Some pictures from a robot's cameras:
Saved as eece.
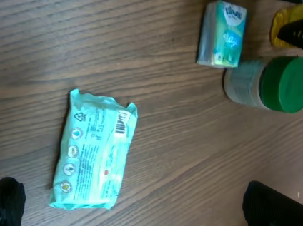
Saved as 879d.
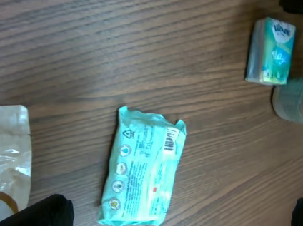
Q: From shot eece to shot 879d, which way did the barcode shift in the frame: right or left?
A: right
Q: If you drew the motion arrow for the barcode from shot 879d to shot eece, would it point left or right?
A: left
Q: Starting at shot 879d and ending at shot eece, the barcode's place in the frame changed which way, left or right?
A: left
